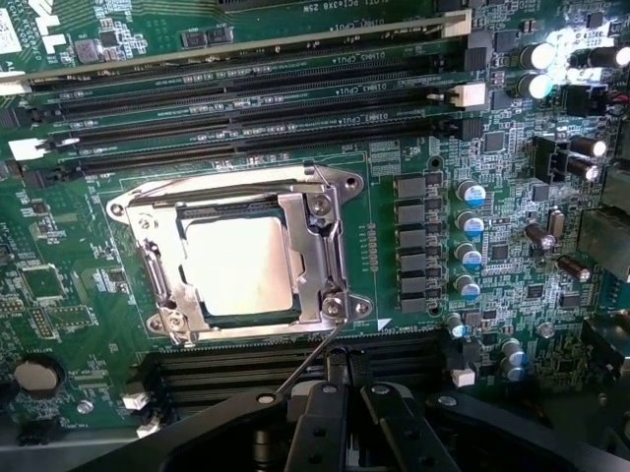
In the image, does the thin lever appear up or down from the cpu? down
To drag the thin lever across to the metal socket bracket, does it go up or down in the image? up
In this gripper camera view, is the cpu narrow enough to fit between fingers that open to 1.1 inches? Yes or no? no
